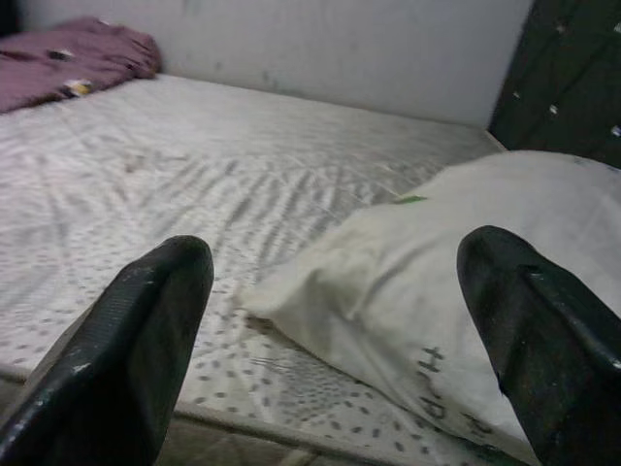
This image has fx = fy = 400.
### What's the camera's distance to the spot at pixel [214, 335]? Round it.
39 centimetres

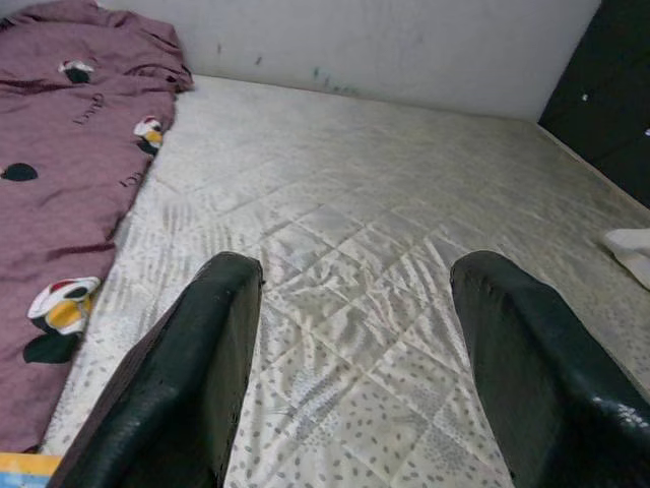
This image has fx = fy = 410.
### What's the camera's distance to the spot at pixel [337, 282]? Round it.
65 centimetres

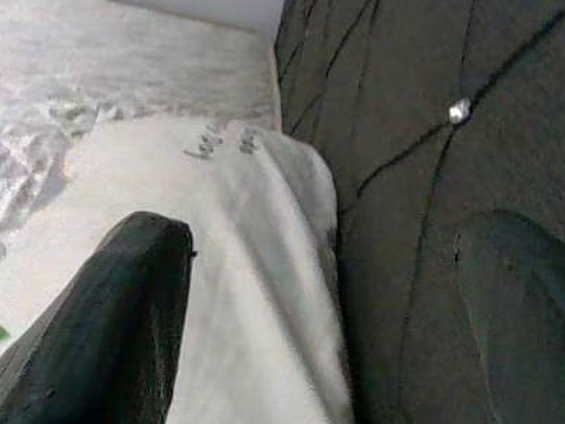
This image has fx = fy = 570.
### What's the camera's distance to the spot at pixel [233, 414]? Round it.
35 centimetres

